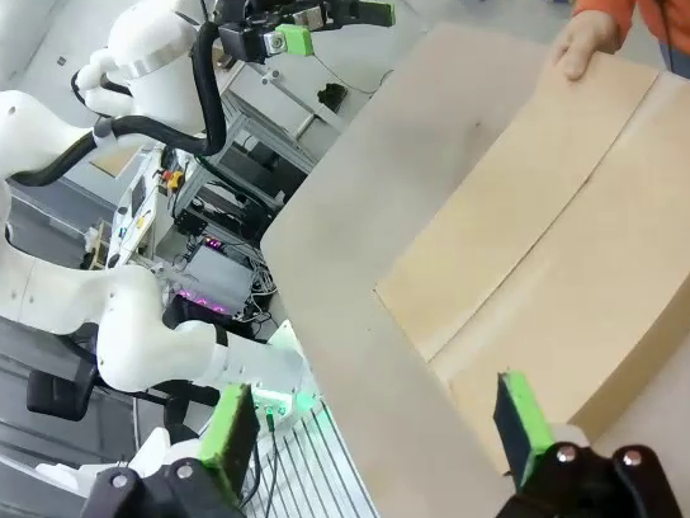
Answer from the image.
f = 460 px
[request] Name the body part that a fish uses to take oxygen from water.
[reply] A fish uses its gills to take oxygen from water.
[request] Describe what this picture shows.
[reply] A person's hand rests on a brown cardboard box on a table, with a white robot arm on the left and green-tipped gripper fingers at the bottom edge.
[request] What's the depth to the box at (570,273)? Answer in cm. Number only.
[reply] 32.3
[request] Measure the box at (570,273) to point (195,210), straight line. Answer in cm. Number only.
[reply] 193.9
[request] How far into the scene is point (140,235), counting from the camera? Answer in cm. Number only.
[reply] 196.0
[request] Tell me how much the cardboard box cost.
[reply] Can't tell from the photo.
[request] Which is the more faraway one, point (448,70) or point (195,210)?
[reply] point (195,210)
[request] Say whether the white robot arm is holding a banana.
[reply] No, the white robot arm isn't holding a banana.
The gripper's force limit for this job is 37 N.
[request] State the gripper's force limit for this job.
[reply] 37 N
